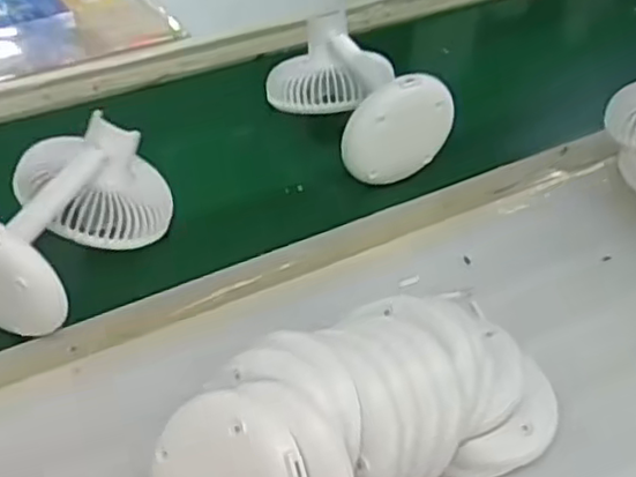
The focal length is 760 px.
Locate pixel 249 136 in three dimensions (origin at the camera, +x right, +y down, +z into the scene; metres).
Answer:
(-0.069, -0.103, 0.774)

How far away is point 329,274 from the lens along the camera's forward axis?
2.043 ft

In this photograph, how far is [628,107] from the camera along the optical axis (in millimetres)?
683

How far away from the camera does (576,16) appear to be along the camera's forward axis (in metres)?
1.524

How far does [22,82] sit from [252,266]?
36.9cm

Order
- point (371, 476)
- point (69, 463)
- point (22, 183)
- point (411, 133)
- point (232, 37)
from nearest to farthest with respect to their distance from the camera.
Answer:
point (371, 476) < point (69, 463) < point (22, 183) < point (411, 133) < point (232, 37)

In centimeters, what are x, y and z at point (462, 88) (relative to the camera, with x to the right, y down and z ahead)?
(23.6, -24.5, 127.5)

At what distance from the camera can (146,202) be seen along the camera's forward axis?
654mm

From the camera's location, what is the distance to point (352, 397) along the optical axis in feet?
1.397

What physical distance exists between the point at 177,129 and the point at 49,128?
0.133m

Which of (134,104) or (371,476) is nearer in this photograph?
(371,476)

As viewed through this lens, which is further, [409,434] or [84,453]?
[84,453]

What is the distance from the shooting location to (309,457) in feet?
1.314

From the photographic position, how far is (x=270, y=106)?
0.802 meters

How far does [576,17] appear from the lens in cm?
152.5

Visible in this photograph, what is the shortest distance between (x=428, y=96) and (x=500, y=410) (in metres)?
0.302

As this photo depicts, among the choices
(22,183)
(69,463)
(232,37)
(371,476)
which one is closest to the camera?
(371,476)

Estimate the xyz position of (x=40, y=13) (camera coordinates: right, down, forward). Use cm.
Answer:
(-33.5, -27.2, 91.6)

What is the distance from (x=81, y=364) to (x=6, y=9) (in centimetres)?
57.5

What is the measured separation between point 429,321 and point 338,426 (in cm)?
10.5

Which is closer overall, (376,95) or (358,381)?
(358,381)

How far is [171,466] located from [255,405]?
0.065 metres

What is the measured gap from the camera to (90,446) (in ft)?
1.591
